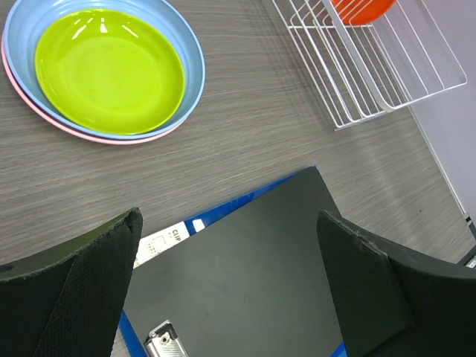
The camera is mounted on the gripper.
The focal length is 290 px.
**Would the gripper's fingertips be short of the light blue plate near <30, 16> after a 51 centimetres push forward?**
No.

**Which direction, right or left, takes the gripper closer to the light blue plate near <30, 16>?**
left

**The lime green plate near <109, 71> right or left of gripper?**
left

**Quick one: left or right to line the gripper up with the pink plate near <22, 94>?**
left

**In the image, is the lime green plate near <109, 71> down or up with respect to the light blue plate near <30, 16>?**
down

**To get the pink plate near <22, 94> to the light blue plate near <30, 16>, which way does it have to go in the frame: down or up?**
up

